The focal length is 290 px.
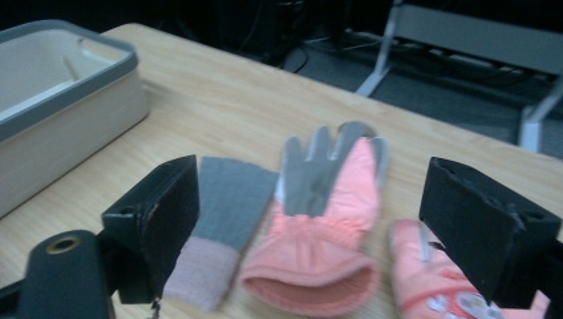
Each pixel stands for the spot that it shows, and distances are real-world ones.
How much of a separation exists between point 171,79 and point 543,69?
4.926 feet

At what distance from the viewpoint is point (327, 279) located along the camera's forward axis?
0.20 m

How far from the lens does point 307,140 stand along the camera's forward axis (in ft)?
1.20

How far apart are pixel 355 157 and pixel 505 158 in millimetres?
219

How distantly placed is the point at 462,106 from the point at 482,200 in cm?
164.8

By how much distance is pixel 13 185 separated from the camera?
0.901 ft

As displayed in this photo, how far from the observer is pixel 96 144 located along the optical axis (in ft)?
1.10

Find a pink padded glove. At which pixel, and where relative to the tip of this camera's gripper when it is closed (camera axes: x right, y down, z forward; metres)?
[325, 226], offset (0.028, 0.045, 0.121)

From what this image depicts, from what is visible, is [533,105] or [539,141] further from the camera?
[533,105]

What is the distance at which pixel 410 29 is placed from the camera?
4.540ft

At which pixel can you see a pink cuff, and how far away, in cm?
[310,270], 20.2 cm

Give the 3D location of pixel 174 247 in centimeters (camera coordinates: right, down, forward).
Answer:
(-2.9, 2.4, 8.0)

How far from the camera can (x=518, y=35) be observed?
1146 mm

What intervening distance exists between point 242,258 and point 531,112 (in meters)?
1.62

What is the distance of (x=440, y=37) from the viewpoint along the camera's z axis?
1.32m

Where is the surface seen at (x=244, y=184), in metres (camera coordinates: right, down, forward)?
(-0.037, 0.025, 0.302)

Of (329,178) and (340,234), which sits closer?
(340,234)

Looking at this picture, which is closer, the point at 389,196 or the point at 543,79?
the point at 389,196

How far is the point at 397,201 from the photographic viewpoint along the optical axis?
11.95 inches

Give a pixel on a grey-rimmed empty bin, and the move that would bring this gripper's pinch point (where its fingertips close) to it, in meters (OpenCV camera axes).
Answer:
(60,100), offset (-0.221, -0.066, 0.163)
